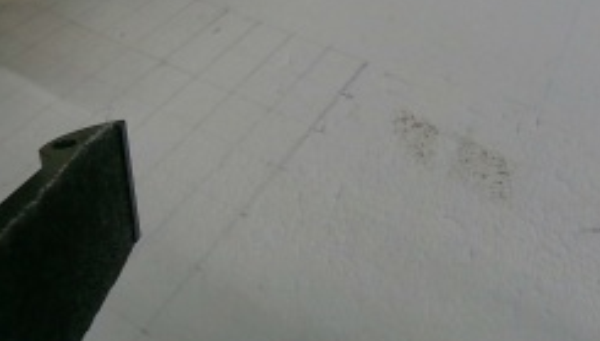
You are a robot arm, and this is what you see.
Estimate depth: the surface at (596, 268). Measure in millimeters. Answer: Around 170 millimeters.
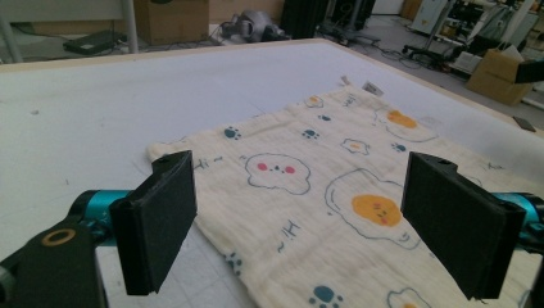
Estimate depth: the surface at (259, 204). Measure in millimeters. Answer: Around 201 millimeters.
